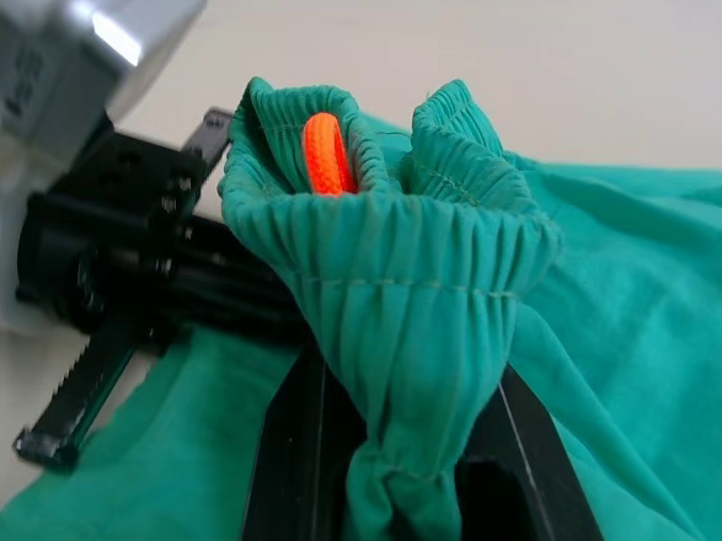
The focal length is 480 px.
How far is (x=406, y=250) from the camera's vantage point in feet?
0.181

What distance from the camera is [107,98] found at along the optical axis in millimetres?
81

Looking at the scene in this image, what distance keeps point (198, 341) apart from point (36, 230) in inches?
1.89

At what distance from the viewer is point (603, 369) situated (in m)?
0.120

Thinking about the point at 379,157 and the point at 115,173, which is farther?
the point at 115,173

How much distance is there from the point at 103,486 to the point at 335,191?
90 millimetres

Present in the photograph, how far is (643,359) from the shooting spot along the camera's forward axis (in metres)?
0.123

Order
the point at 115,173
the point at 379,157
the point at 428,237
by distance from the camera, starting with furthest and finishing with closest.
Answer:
the point at 115,173
the point at 379,157
the point at 428,237

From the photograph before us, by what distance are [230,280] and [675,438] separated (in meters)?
0.115

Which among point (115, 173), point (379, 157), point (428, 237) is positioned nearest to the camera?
point (428, 237)

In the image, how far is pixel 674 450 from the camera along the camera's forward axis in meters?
0.111

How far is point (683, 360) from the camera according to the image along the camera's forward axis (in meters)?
0.124

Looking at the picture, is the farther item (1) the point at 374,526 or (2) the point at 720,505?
(2) the point at 720,505

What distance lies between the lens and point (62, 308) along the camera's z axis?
0.124 metres

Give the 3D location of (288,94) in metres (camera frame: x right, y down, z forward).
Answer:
(-0.014, -0.035, 0.094)

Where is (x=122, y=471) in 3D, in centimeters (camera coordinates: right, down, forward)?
(-5.6, 4.7, 11.3)

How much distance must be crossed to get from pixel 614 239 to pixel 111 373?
0.154 metres

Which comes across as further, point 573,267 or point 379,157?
point 573,267

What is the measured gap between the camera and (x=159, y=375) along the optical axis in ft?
0.437

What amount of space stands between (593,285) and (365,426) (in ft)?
0.335

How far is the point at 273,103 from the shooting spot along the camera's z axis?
94mm

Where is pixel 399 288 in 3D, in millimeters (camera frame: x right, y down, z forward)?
(4, 2, 56)

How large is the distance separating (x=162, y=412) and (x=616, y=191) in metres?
0.157
